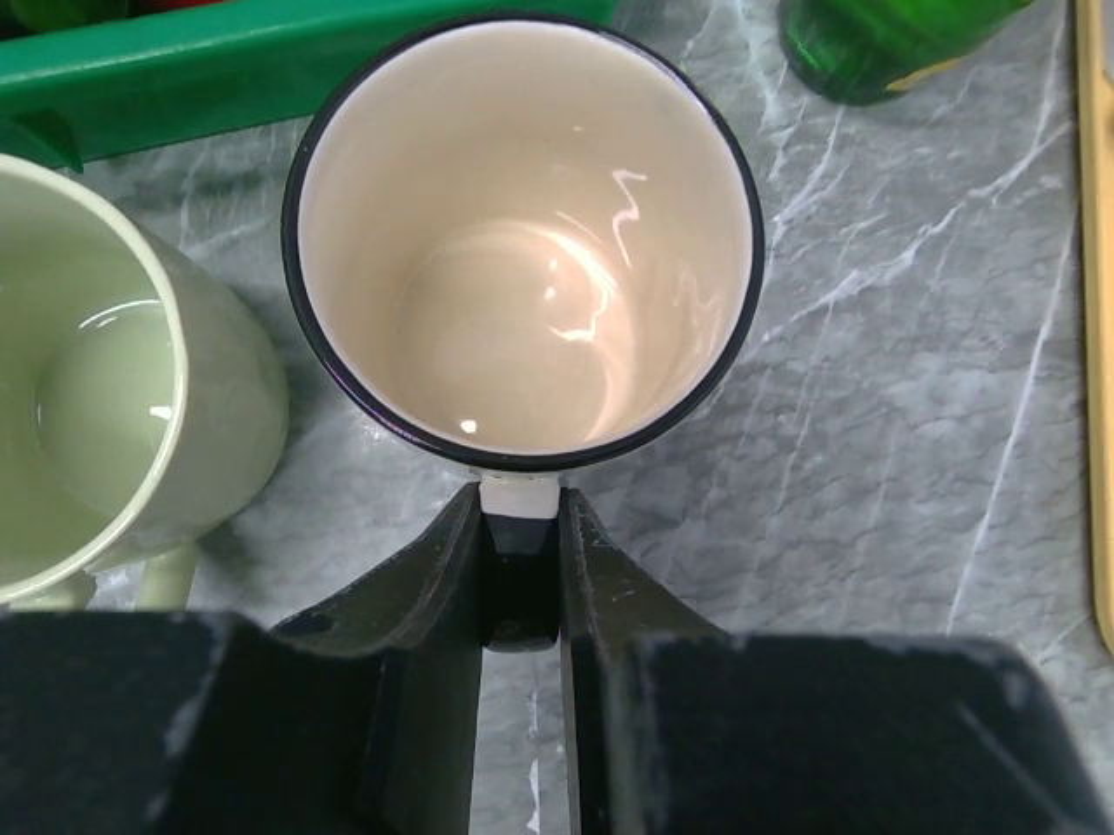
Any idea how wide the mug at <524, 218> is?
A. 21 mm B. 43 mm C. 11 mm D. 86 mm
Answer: D
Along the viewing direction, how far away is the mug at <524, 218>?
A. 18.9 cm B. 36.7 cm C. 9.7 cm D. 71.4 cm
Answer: A
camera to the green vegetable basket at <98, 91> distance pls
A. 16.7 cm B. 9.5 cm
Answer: A
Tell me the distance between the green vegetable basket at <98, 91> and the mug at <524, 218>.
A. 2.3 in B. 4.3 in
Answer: B
